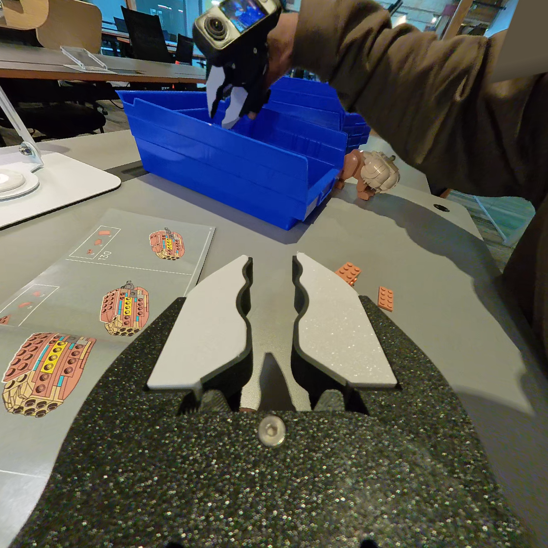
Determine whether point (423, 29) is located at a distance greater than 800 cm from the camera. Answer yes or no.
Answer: no
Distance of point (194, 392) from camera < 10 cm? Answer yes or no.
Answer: yes
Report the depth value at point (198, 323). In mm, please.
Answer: That's 82 mm.
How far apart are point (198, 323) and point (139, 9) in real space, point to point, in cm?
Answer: They're about 752.5 cm apart.
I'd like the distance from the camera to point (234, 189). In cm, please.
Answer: The depth is 32.0 cm.
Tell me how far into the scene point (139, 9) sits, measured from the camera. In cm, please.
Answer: Approximately 463.8 cm.
